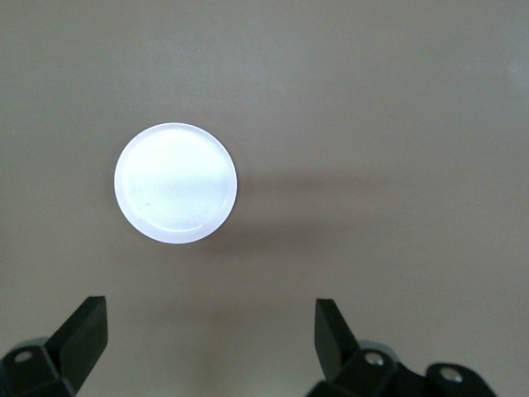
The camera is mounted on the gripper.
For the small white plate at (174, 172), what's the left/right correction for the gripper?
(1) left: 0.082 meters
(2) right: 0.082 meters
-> (1) left: 0.082 meters
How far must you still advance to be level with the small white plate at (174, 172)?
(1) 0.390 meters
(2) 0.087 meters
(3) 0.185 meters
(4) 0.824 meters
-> (1) 0.390 meters
